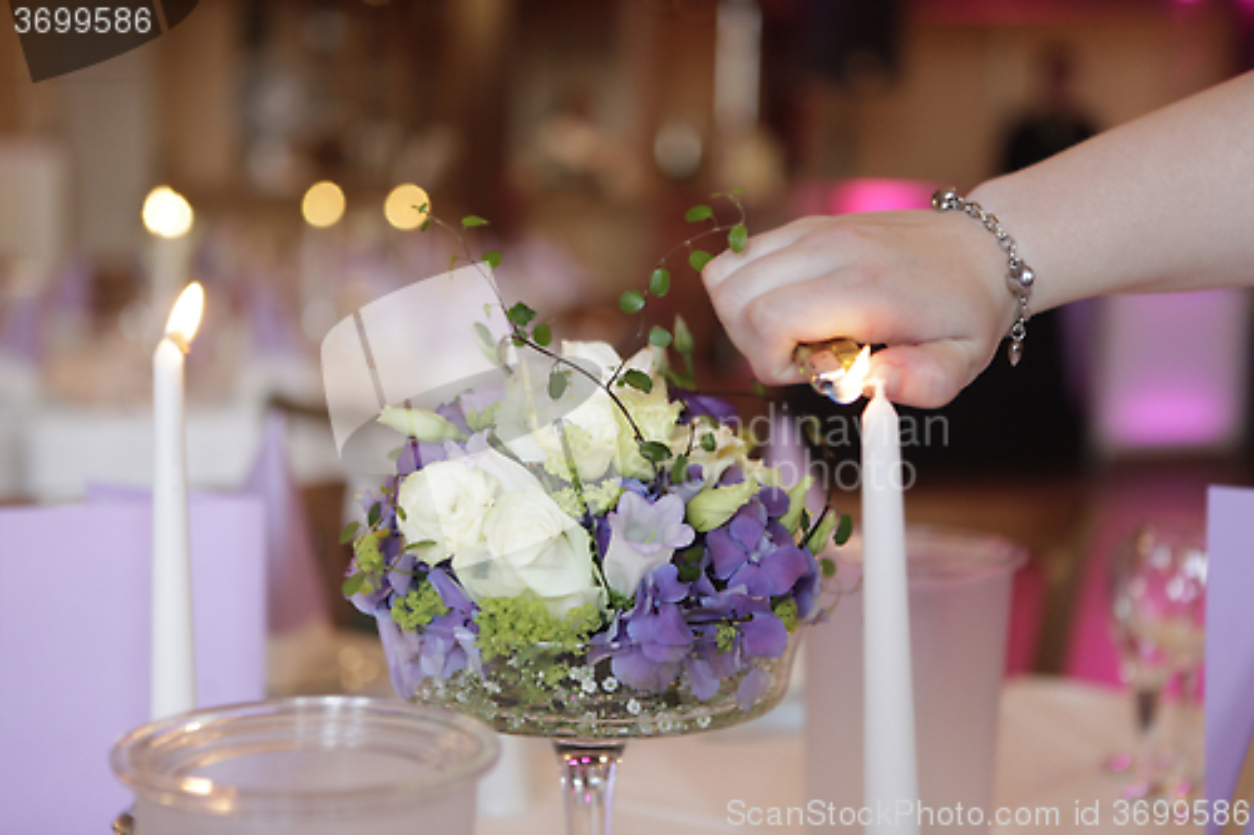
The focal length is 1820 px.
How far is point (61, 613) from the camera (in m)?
0.831
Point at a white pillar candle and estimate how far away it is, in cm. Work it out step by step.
Location: (889, 625)
Edge pixels: (879, 384), (894, 831)
Size in pixels = √((894 - 879)² + (831 - 384)²) = 447 px
True size ≈ 16.0 cm
Depth = focal length × true size / size in pixels = 1820 × 16.0 / 447 = 65.1 cm
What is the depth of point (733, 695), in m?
0.732
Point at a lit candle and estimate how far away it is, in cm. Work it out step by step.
Location: (171, 517)
Edge pixels: (171, 713), (191, 287)
Size in pixels = √((191 - 171)² + (713 - 287)²) = 426 px
True size ≈ 17.3 cm
Depth = focal length × true size / size in pixels = 1820 × 17.3 / 426 = 73.9 cm
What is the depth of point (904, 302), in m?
0.796
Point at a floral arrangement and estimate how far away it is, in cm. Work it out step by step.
Location: (585, 525)
Edge pixels: (344, 540), (846, 520)
Size in pixels = √((846 - 344)² + (540 - 520)²) = 502 px
True size ≈ 19.7 cm
Depth = focal length × true size / size in pixels = 1820 × 19.7 / 502 = 71.4 cm
